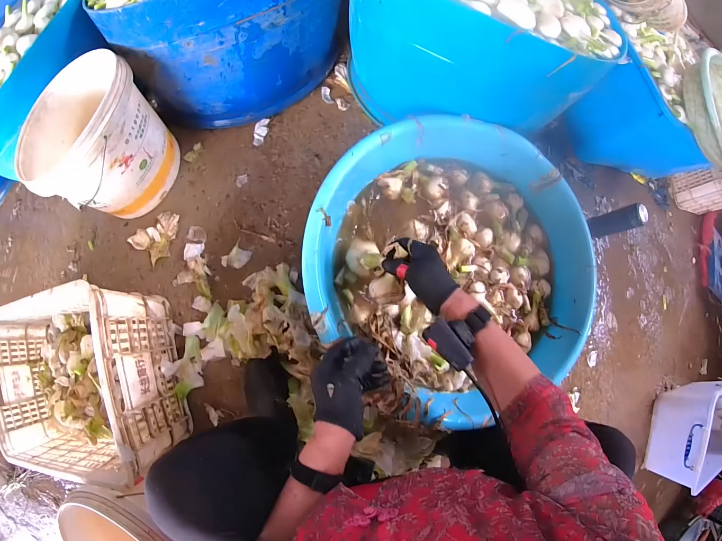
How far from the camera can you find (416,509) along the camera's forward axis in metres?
0.230

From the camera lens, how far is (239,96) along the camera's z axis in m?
0.614

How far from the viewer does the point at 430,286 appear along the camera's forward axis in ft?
1.379

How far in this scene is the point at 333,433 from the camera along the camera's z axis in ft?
1.016

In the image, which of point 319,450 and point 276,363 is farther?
point 276,363

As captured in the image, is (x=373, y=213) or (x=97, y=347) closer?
(x=97, y=347)

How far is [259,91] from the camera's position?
628mm

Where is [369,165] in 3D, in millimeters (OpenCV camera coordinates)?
(15, -188, 560)

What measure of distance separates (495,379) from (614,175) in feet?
2.806

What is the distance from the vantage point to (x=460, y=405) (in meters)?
0.512

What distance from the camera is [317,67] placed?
690 mm

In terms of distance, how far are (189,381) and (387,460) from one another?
449mm

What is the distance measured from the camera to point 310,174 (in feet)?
2.338

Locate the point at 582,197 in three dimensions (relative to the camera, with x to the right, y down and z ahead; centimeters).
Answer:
(61.7, -21.6, 74.6)

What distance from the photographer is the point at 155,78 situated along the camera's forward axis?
0.495 meters

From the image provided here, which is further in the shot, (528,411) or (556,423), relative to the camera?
(528,411)

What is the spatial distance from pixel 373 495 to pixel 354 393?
0.367ft

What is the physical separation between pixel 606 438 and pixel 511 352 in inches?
8.08

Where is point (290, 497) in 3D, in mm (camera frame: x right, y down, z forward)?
(-77, 242, 282)

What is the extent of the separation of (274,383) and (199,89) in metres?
0.637

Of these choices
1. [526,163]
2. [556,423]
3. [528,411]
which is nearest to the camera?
[556,423]

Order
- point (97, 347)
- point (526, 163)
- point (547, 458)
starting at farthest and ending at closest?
point (526, 163), point (97, 347), point (547, 458)

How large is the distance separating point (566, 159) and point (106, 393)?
3.801ft
